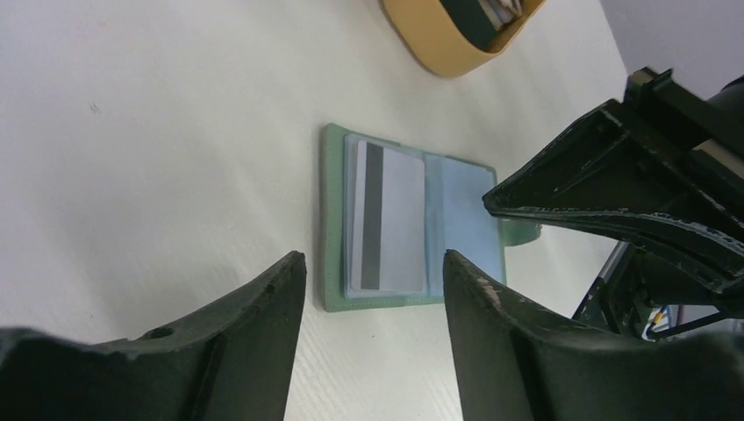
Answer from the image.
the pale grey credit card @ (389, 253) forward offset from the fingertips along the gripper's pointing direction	42 mm
